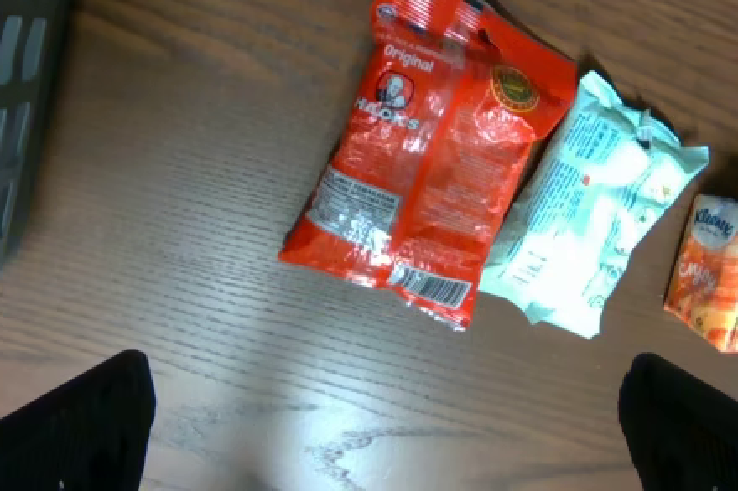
Depth-wise, along the approach, the pale green packet at 591,215 lies in front of the fingers by 181 millimetres.
To center on the orange tissue pack, the arm must translate right.
To reach the pale green packet at 591,215, the hand has to go right.
Only counting the approach direction, the red snack packet at 428,139 is forward of the fingertip plane by 178 millimetres.
